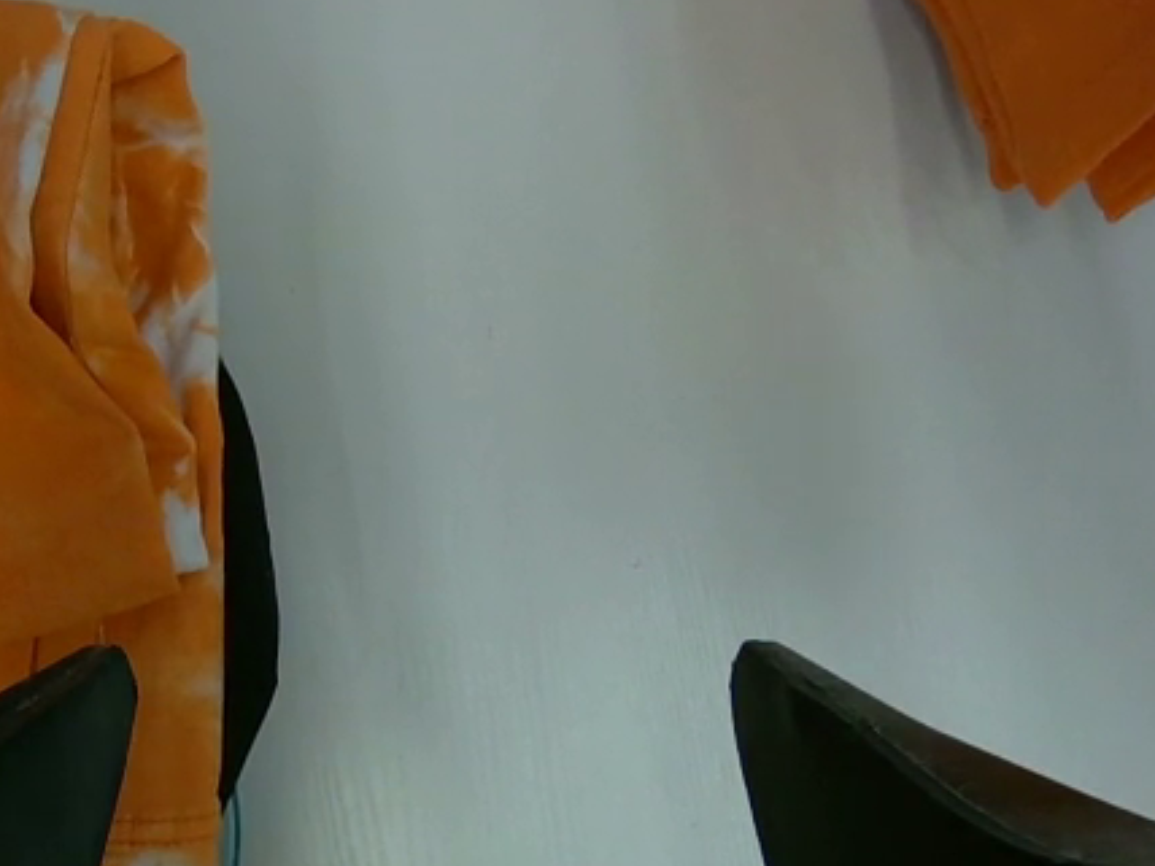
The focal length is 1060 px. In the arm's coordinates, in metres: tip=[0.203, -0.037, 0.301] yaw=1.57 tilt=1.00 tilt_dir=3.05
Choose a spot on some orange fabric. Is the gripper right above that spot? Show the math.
Orange fabric: at (1099, 9)
Where the gripper would land: (340, 665)
Error right in the picture ≈ 0.289 m
Error up in the picture ≈ 0.251 m
Picture right, in the arm's axes = (cos(yaw), sin(yaw)) = (cos(1.57), sin(1.57)) = (0.001, 1.000)
Picture up, in the arm's axes = (-sin(yaw), cos(yaw)) = (-1.000, 0.001)
Move = error right · picture right + error up · picture up = 0.289 · (0.001, 1.000) + 0.251 · (-1.000, 0.001) = (-0.251, 0.289) m
New position = tip + move = (0.203, -0.037) + (-0.251, 0.289) = (-0.048, 0.252) m
Distance to move = √((-0.251)² + 0.289²) = 0.383 m
Lined up (within 0.02 m)? 0.383 ≥ 0.02, so no
